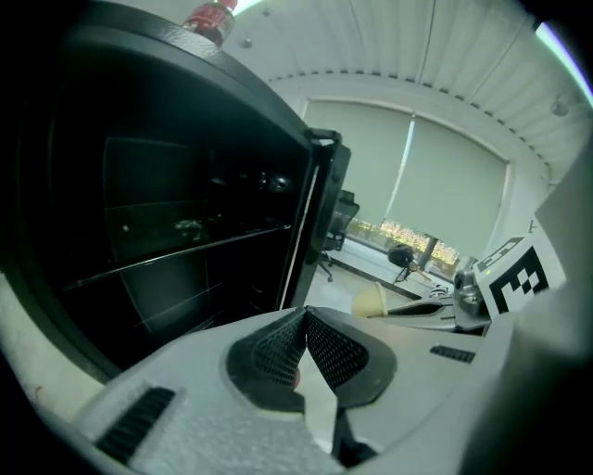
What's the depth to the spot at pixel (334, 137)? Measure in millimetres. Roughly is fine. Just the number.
206

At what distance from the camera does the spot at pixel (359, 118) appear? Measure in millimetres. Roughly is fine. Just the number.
1605

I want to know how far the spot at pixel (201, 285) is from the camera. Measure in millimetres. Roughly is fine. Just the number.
460

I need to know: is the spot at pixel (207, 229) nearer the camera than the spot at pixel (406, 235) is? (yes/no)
Yes

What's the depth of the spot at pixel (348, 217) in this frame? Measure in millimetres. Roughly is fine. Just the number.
1749

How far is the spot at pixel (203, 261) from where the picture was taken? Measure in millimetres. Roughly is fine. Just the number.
445

